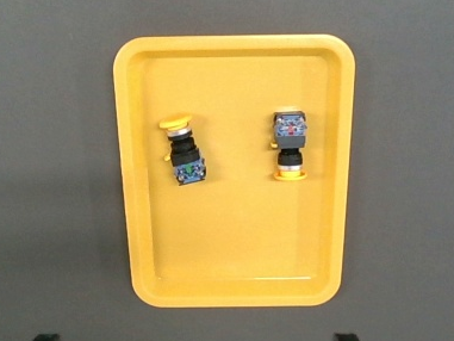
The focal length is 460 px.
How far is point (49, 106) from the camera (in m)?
0.550
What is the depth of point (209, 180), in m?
0.571
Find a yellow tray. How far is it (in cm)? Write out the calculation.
Pixel: (241, 236)
Edges: (234, 36), (237, 305)
Size in pixels = sqrt((237 - 234)^2 + (305 - 36)^2) = 269 px
True size ≈ 33.1 cm
Distance from the camera = focal length * true size / size in pixels = 460 * 33.1 / 269 = 56.6 cm
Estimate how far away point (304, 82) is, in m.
0.533
